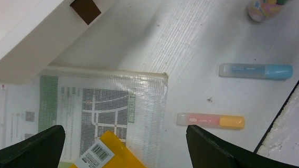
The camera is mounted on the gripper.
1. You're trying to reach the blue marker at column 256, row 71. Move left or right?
Right, no doubt.
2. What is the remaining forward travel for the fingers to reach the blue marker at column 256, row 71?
190mm from the fingertips.
